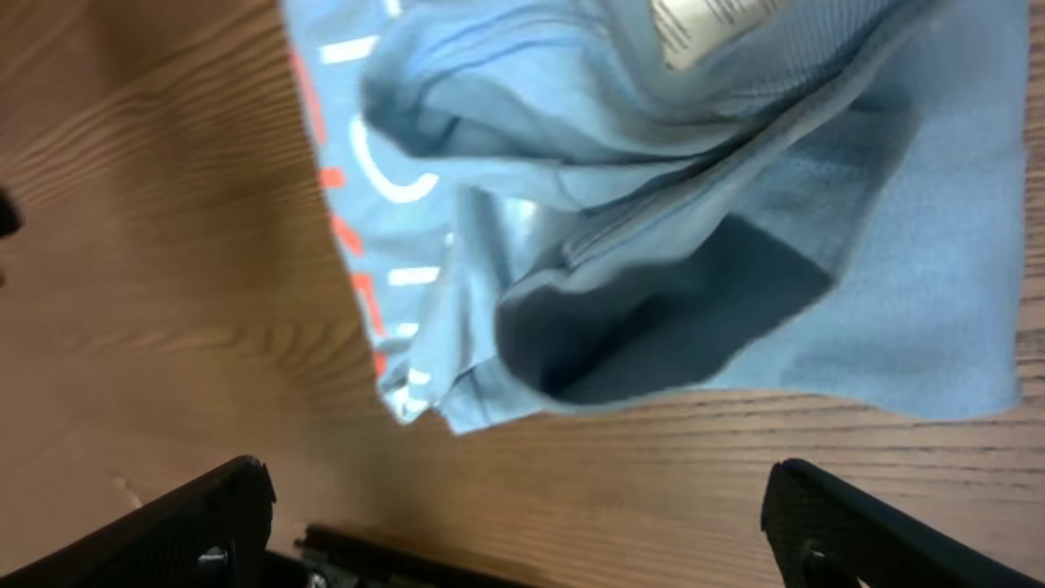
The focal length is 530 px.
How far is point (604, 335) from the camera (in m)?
0.178
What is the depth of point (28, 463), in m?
0.866
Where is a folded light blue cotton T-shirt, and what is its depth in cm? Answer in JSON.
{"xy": [768, 147], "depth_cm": 12.2}
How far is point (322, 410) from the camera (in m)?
0.367
